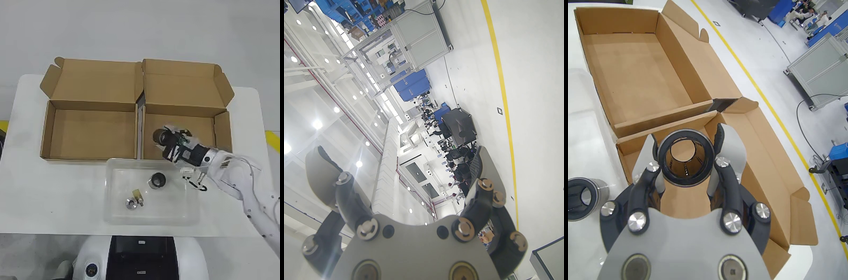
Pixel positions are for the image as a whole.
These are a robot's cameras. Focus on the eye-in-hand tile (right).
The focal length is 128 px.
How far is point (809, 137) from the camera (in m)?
1.758
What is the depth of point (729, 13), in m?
2.428
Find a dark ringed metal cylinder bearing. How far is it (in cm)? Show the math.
Pixel: (684, 180)
Endpoints: (676, 130), (696, 185)
Apparent size = sqrt((696 - 676)^2 + (185 - 130)^2) = 59 px
Physical size ≈ 5.1 cm
Distance = focal length * physical size / apparent size = 128 * 5.1 / 59 = 11.1 cm
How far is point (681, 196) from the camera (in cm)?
25.7
